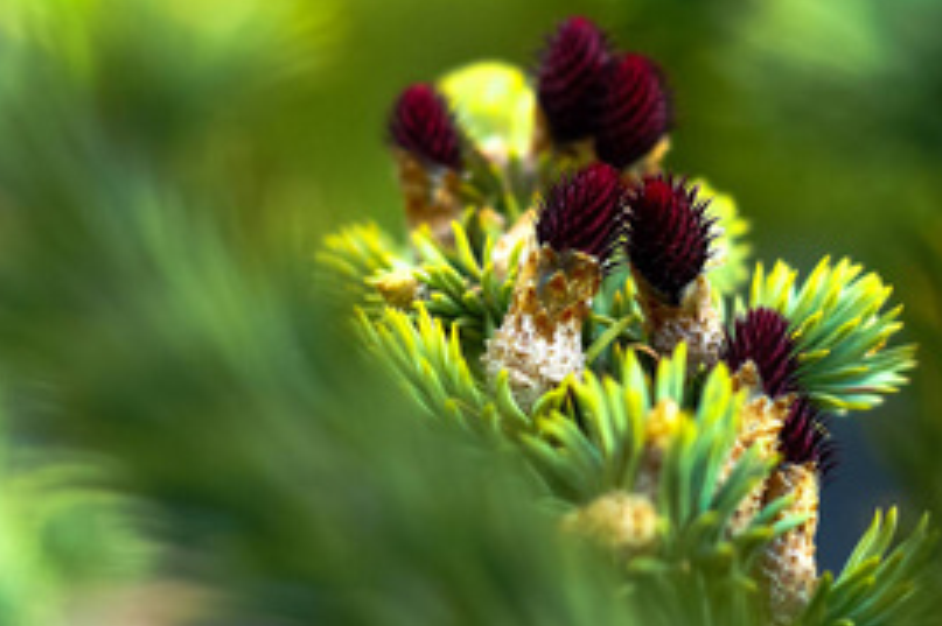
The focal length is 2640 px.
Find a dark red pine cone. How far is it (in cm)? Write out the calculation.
Position in the image: (667, 236)
Opposite edges: (660, 176), (674, 302)
Apparent size = √((674 - 660)² + (302 - 176)²) = 127 px
Real size ≈ 1.5 cm
Depth = focal length · real size / apparent size = 2640 · 1.5 / 127 = 31.2 cm
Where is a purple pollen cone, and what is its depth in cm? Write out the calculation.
Position in the image: (572, 78)
Opposite edges: (565, 141), (583, 19)
Apparent size = √((583 - 565)² + (141 - 19)²) = 123 px
Real size ≈ 1.6 cm
Depth = focal length · real size / apparent size = 2640 · 1.6 / 123 = 34.3 cm
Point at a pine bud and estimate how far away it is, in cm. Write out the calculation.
Position in the image: (558, 285)
Opposite edges: (516, 400), (600, 166)
Apparent size = √((600 - 516)² + (400 - 166)²) = 249 px
Real size ≈ 2.9 cm
Depth = focal length · real size / apparent size = 2640 · 2.9 / 249 = 30.7 cm
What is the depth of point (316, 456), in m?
0.218
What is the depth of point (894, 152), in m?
0.413
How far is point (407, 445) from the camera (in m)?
0.223
